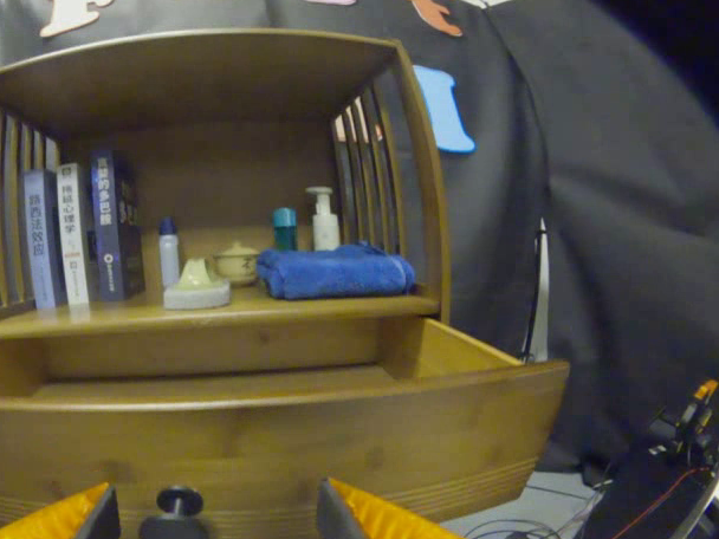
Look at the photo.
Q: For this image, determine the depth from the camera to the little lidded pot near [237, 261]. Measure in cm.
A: 58.3cm
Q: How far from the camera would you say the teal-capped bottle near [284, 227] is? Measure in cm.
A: 62.5cm
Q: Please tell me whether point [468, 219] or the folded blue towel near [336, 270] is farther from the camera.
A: point [468, 219]
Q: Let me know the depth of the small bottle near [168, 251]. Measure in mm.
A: 562mm
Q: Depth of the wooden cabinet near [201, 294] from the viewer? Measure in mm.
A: 383mm
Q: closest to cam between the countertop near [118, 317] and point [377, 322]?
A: the countertop near [118, 317]
